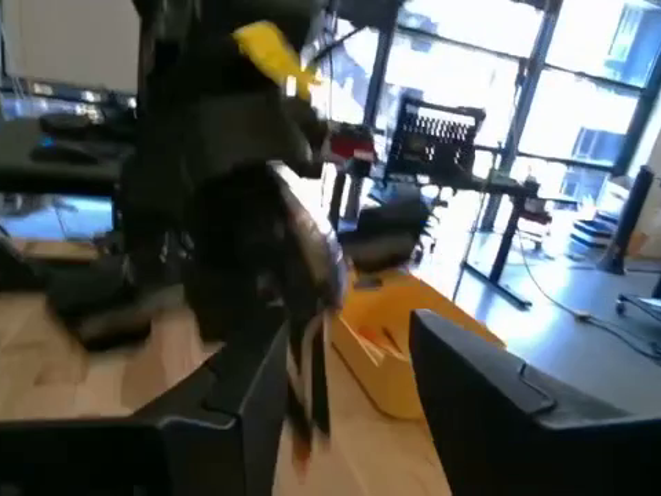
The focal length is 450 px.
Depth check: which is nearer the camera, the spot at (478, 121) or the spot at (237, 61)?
the spot at (237, 61)
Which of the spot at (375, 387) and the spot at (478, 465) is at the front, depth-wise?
The spot at (478, 465) is closer to the camera.
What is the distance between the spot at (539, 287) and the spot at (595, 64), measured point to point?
They're about 238.8 cm apart.
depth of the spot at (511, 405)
6.4 cm or so.
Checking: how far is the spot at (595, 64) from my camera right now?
Somewhere near 428.0 cm.
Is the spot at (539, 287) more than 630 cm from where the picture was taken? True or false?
False
